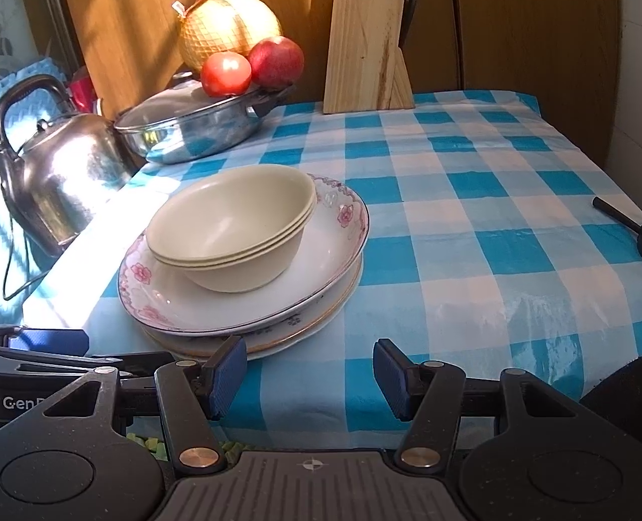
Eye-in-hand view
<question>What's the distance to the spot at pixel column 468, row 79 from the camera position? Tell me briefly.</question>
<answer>Depth: 611 millimetres.</answer>
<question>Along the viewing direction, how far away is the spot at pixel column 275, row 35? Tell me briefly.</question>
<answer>Looks like 520 millimetres.</answer>
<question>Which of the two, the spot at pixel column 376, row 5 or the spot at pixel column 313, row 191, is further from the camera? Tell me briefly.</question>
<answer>The spot at pixel column 376, row 5, it's more distant.</answer>
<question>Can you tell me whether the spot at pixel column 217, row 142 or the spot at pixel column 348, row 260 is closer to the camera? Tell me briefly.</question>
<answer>the spot at pixel column 348, row 260</answer>
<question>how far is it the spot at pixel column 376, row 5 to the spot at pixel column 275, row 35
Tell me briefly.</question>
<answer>About 168 millimetres apart.</answer>
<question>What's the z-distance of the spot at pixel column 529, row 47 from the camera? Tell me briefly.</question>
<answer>Looks like 547 millimetres.</answer>
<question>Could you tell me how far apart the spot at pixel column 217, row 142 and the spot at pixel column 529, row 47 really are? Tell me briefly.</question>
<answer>Approximately 594 millimetres.</answer>
